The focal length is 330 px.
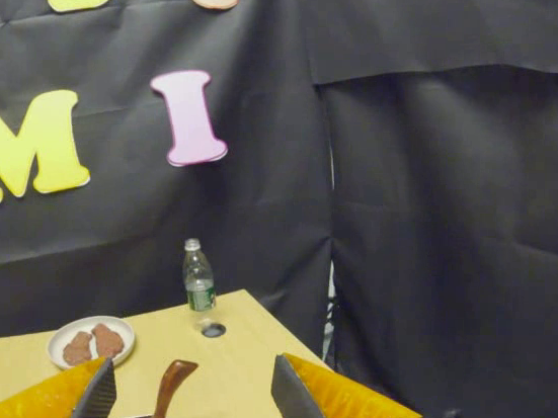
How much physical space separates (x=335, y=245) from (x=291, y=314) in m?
0.316

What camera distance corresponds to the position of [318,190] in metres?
1.065

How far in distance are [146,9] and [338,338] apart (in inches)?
57.15

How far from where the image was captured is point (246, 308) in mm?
742

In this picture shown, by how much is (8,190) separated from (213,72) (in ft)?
2.283

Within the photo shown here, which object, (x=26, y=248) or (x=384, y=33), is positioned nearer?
(x=26, y=248)

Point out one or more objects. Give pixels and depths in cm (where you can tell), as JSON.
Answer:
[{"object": "water bottle", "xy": [198, 274]}, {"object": "brown wooden spoon", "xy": [160, 417], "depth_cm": 28.7}]

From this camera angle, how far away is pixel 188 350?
57.2 cm

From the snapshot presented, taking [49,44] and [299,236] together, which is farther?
[299,236]

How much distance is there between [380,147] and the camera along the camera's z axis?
899 mm

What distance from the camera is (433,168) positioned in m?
0.770

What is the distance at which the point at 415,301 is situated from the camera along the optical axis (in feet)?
2.781

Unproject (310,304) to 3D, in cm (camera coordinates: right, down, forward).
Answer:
(12.6, 38.1, 112.6)

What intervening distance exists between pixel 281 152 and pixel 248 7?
1.980 ft

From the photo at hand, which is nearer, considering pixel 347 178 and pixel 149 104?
pixel 149 104

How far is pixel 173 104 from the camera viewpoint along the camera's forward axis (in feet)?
2.711

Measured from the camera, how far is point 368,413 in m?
0.090

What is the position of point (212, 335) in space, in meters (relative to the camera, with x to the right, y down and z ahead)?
(-0.130, 0.302, 0.625)
